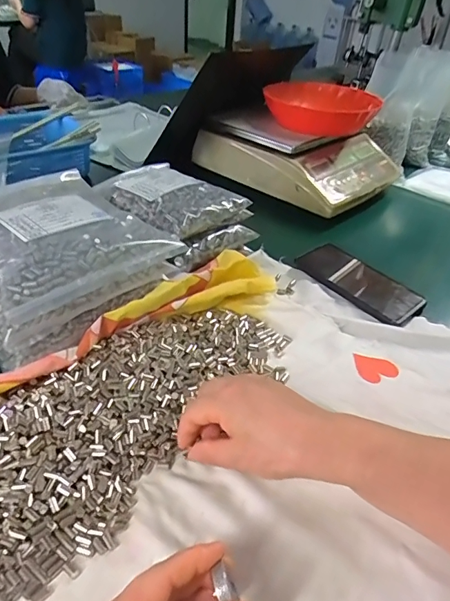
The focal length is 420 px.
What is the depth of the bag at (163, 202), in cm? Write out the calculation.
Edge pixels: (94, 187), (250, 214)
True size across the view ≈ 20.6 cm
Size in the image = √((250 − 94)² + (214 − 187)²) = 158 px
Depth = focal length × true size ÷ size in the image = 420 × 20.6 ÷ 158 = 54.8 cm
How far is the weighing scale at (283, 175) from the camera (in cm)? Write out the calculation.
Edge pixels: (207, 119), (384, 189)
True size across the view ≈ 37.3 cm
Size in the image = √((384 − 207)² + (189 − 119)²) = 190 px
Depth = focal length × true size ÷ size in the image = 420 × 37.3 ÷ 190 = 82.5 cm
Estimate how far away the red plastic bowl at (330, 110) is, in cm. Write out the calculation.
Edge pixels: (263, 94), (381, 108)
True size across the view ≈ 22.3 cm
Size in the image = √((381 − 263)² + (108 − 94)²) = 119 px
Depth = focal length × true size ÷ size in the image = 420 × 22.3 ÷ 119 = 78.7 cm
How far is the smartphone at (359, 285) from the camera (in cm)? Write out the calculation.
Edge pixels: (305, 253), (414, 316)
True size across the view ≈ 16.6 cm
Size in the image = √((414 − 305)² + (316 − 253)²) = 126 px
Depth = focal length × true size ÷ size in the image = 420 × 16.6 ÷ 126 = 55.3 cm
